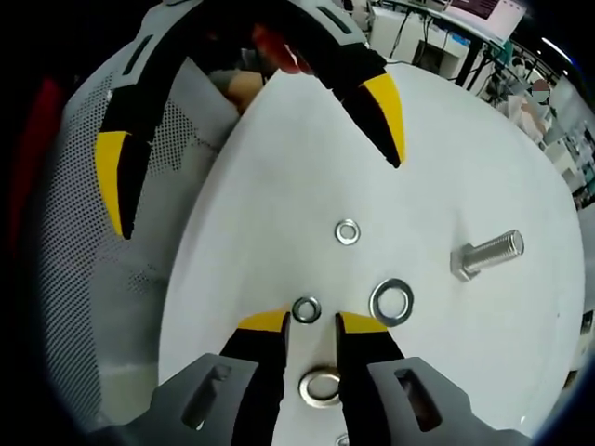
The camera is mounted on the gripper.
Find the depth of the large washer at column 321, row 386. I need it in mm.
104 millimeters
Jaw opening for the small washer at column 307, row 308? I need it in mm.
20 millimeters
